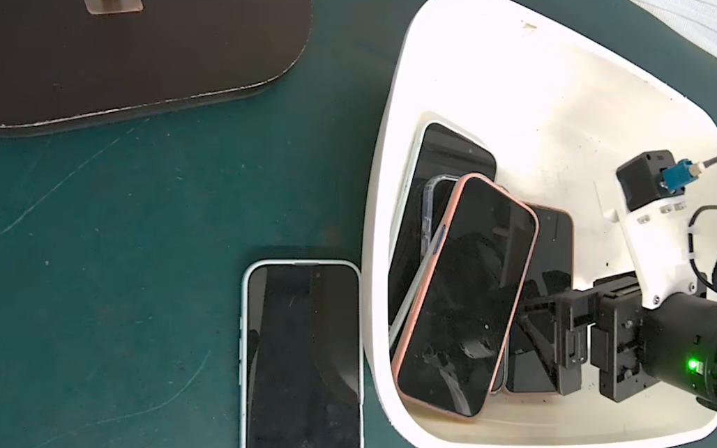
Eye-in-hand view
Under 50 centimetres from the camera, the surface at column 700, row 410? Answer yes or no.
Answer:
Yes
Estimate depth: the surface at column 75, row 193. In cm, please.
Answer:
28.1 centimetres.
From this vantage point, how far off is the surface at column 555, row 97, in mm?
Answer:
382 millimetres or so.
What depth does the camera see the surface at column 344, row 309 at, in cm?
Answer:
Looks like 31.2 centimetres.
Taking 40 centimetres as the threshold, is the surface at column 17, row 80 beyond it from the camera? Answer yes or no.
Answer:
No
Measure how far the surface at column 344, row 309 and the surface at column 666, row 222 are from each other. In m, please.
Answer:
Looks like 0.212 metres.
